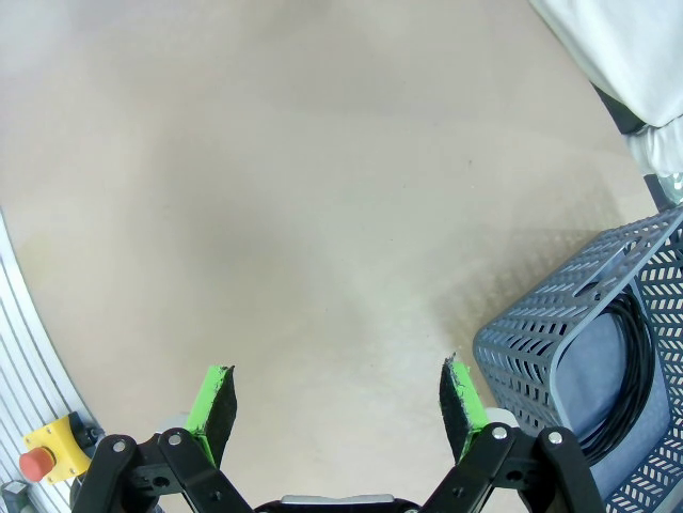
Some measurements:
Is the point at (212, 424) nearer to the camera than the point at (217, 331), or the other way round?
The nearer one is the point at (212, 424).

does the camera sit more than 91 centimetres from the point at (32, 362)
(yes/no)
No.

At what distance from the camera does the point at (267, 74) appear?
Approximately 29.6 centimetres.

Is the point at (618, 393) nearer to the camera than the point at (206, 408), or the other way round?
That would be the point at (206, 408).

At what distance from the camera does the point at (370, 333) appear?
It's about 29.4 centimetres away.

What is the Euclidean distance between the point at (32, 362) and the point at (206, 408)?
~48.5 centimetres

